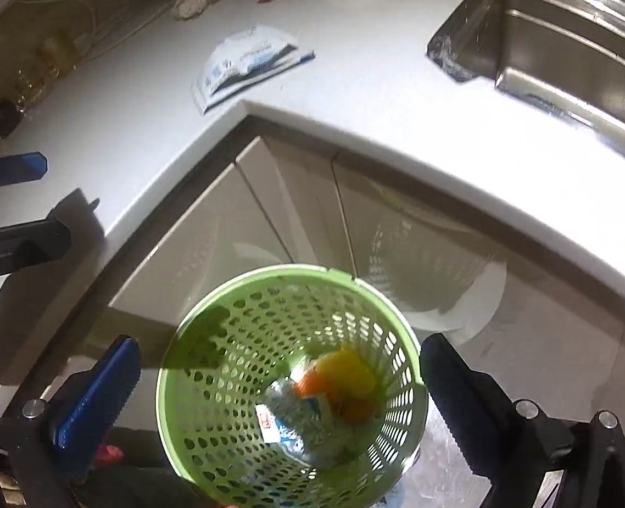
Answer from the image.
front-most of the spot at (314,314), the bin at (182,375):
the bin at (182,375)
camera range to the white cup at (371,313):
no white cup in this image
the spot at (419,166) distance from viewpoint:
19.0cm
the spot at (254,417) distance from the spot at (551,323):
42.8cm
